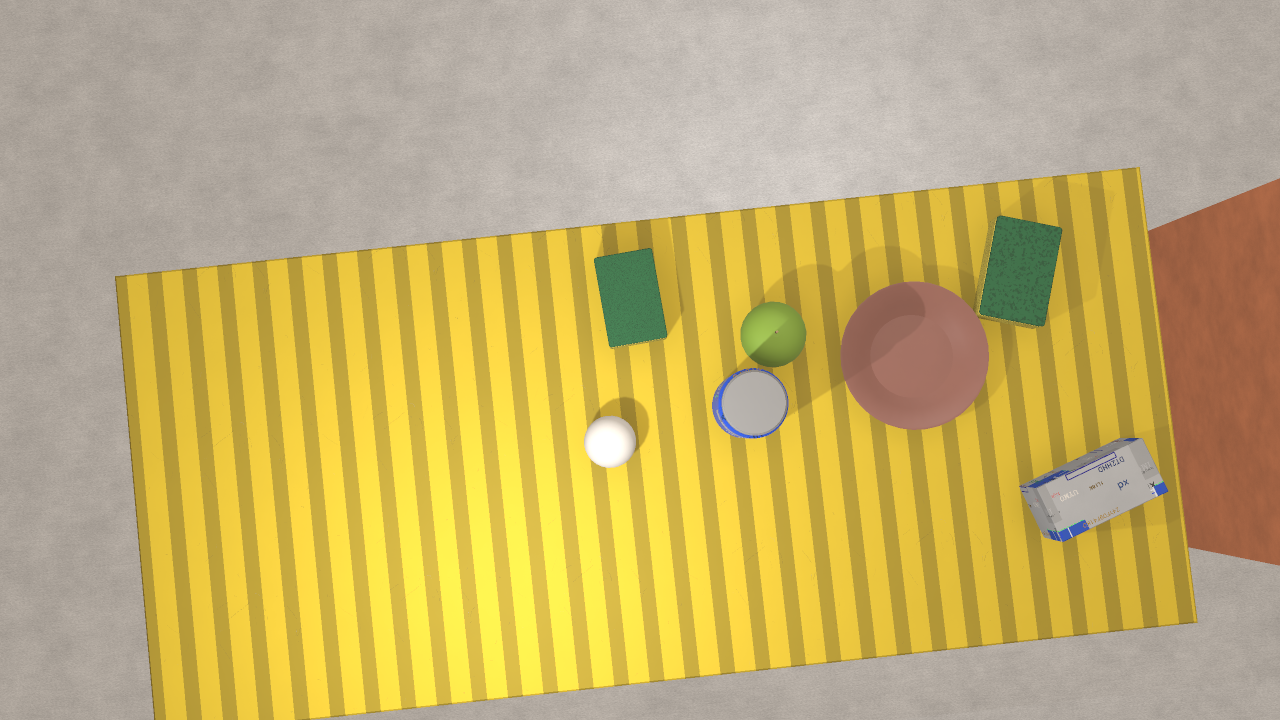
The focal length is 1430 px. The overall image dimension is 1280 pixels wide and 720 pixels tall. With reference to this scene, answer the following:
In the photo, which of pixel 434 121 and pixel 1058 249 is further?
pixel 434 121

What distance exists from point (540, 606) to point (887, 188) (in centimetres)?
120.2

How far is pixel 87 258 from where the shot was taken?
2474 millimetres

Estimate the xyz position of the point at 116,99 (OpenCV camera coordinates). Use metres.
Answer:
(-0.911, -0.453, 2.489)

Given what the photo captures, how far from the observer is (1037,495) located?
4.990 ft

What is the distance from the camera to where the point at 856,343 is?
1.576m

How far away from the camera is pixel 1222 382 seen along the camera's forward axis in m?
2.158

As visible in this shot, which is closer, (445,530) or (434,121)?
(445,530)

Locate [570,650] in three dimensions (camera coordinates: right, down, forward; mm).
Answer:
(-76, 319, 1571)

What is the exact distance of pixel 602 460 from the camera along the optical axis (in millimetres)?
1535

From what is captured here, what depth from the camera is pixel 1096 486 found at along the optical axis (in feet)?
4.953

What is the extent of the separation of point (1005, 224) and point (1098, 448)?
26.9cm

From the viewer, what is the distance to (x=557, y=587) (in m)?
1.574

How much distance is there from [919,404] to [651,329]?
1.011 ft

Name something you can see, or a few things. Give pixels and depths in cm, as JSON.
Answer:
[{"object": "ball", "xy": [610, 441], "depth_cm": 152.6}, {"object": "sponge", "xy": [630, 298], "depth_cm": 155.3}]

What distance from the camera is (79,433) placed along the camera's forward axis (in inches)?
96.76

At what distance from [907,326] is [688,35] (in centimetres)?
107.5
